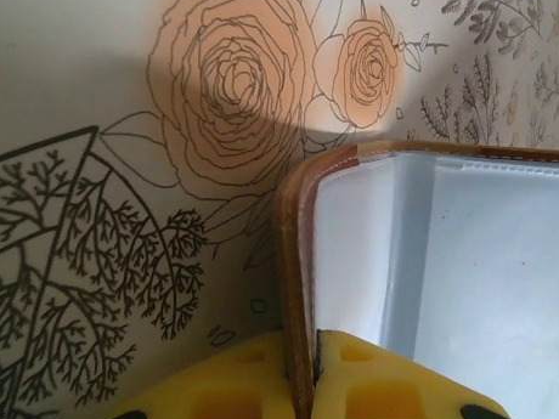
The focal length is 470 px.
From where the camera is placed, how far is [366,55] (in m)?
0.111

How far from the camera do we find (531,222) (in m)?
0.116

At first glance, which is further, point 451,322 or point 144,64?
point 451,322

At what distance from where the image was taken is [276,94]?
0.092 metres

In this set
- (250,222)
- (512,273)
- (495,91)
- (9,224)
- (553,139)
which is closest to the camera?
(9,224)

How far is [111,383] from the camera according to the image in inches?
3.11

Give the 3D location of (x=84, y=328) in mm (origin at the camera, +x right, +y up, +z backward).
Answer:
(-29, -18, -73)

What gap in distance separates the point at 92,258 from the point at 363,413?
4.7 centimetres

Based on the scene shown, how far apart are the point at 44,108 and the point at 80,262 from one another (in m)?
0.023

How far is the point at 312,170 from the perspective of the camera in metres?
0.086

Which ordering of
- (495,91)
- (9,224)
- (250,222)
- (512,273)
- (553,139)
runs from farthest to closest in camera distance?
1. (553,139)
2. (495,91)
3. (512,273)
4. (250,222)
5. (9,224)

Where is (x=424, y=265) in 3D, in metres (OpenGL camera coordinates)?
(0.039, -0.015, -0.128)

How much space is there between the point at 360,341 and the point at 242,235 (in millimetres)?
30

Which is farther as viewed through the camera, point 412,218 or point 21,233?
point 412,218

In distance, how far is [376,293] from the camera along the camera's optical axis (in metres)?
0.129

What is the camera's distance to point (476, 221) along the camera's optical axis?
0.121 m

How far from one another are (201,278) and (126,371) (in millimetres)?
19

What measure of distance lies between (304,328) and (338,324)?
1.72 inches

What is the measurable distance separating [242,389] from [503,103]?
172 mm

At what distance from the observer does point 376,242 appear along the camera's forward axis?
124 mm

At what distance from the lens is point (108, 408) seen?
80mm

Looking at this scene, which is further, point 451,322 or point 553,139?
point 553,139

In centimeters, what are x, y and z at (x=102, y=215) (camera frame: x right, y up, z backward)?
(-2.6, -0.1, -7.1)
